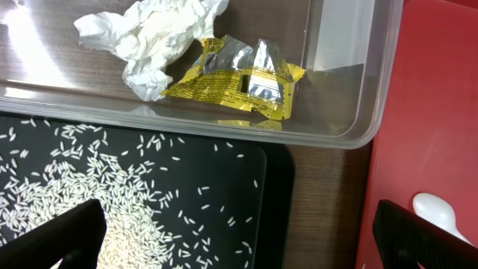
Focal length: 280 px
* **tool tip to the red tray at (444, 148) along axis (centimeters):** 17
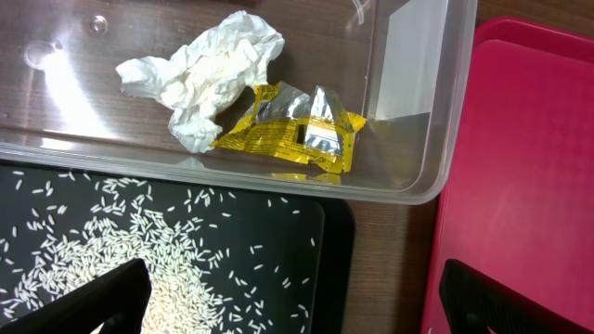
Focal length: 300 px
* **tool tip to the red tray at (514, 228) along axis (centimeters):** 15
